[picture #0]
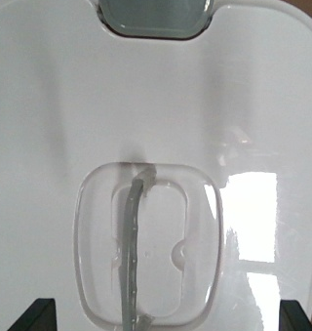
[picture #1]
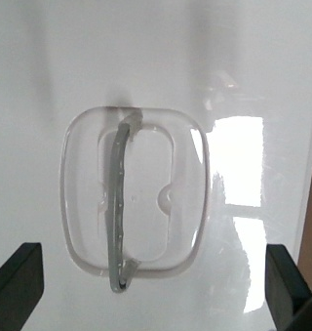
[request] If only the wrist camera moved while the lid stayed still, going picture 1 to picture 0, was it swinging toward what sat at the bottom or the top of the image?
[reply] the top
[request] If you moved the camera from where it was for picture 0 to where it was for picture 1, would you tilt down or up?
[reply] down
